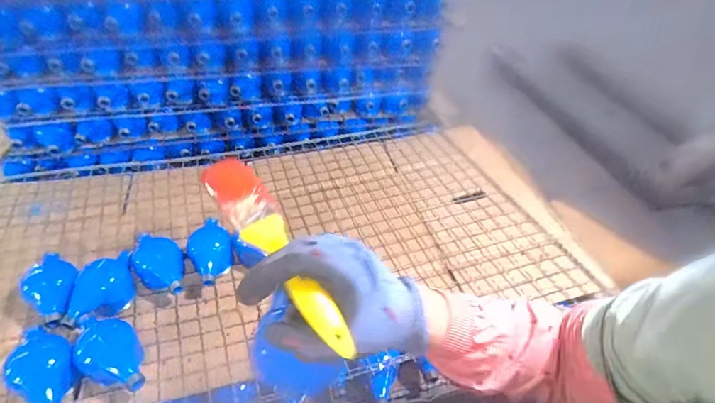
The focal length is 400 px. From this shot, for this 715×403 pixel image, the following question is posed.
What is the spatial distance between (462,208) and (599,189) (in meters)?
0.578

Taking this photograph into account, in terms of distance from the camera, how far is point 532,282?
0.744 metres

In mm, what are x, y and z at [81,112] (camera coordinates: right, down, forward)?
(-673, -217, 976)

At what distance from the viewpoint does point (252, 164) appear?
1027 millimetres

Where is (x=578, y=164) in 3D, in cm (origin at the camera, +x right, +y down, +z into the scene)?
(66.9, -11.3, 120.9)

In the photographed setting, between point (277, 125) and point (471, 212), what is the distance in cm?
57.8

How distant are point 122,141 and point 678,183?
5.023 ft

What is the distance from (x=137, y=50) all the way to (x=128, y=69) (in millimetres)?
57

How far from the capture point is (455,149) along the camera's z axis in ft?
3.459

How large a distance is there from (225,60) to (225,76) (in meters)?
0.040

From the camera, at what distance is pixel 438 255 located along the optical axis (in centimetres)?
81.4

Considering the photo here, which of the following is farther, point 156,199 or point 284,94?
point 284,94

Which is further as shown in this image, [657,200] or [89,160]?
[657,200]

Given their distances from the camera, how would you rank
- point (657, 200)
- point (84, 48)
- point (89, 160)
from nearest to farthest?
1. point (84, 48)
2. point (89, 160)
3. point (657, 200)

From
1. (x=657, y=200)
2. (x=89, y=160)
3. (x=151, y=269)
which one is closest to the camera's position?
(x=151, y=269)

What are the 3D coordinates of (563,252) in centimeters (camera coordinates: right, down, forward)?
(40.3, 10.1, 78.1)

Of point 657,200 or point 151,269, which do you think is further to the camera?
point 657,200

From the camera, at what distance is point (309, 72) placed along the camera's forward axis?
103.4cm

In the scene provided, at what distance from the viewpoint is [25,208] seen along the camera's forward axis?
85.9cm

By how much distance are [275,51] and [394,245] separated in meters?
0.565

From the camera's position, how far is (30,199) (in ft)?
2.878

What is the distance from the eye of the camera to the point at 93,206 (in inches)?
34.79

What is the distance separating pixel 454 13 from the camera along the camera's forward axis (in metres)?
1.041
